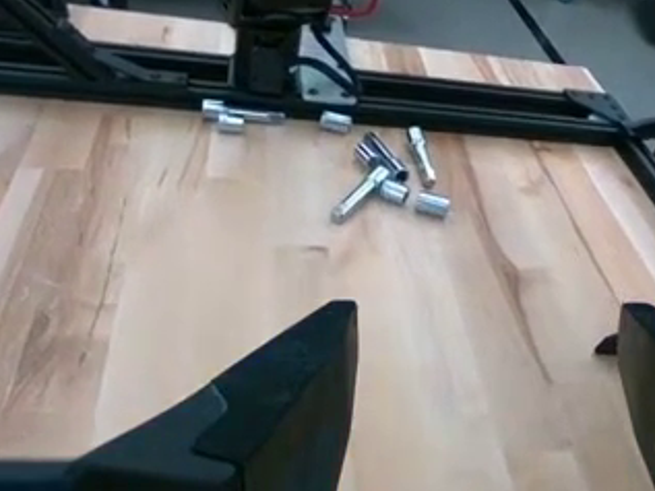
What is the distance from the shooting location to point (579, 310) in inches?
18.78

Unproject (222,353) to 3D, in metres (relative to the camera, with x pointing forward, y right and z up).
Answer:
(0.414, -0.060, -0.064)

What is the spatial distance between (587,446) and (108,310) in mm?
301

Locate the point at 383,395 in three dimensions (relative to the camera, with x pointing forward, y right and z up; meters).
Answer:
(0.404, 0.035, -0.089)

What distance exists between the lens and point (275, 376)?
78 mm

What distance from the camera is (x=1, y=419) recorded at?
14.59 inches

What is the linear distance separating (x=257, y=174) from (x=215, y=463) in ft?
1.63

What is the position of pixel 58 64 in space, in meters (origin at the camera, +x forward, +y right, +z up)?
(0.599, -0.226, 0.155)

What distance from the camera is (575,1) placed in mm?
3381

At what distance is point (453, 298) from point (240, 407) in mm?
413

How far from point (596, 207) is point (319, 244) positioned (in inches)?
10.36

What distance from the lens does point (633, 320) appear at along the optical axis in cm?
9.6

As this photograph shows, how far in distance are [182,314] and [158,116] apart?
228 mm

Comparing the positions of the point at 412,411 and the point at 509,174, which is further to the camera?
the point at 509,174

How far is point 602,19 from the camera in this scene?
3239mm

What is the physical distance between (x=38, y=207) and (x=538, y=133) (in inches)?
17.61

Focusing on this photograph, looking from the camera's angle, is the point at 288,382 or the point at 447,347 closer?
the point at 288,382

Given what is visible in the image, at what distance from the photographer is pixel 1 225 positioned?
473 millimetres

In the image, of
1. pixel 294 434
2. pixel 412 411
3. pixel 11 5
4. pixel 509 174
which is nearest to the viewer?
pixel 294 434

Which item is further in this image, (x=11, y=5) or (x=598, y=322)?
(x=11, y=5)

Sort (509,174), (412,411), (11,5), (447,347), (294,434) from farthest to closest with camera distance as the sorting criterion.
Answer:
(509,174)
(11,5)
(447,347)
(412,411)
(294,434)

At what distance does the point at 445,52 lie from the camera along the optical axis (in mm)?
766

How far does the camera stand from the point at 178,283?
1.486 feet
